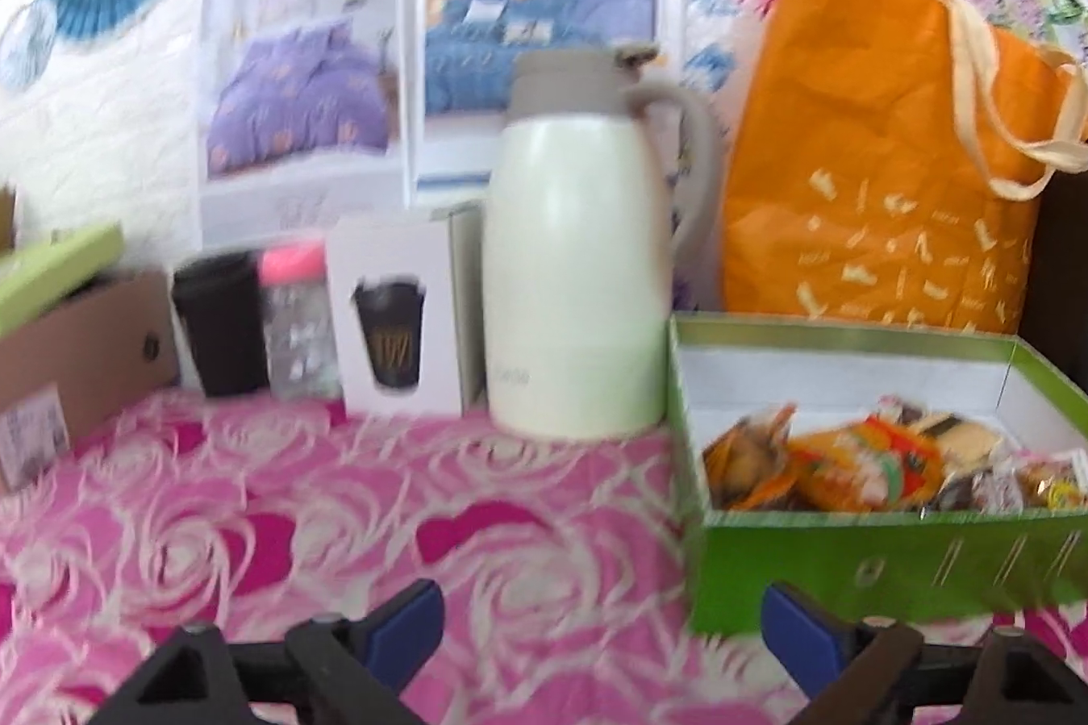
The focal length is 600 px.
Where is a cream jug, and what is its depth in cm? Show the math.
Position in the image: (569, 271)
Edges: (485, 223), (675, 266)
Size in the image = √((675 − 485)² + (266 − 223)²) = 195 px
True size ≈ 12.5 cm
Distance = focal length × true size ÷ size in the image = 600 × 12.5 ÷ 195 = 38.5 cm
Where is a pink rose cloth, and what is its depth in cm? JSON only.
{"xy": [271, 521], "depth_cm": 29.3}
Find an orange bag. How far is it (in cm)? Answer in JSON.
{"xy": [876, 174], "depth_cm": 36.4}
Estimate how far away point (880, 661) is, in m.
0.083
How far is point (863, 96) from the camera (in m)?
0.328
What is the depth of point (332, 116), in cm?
40.0
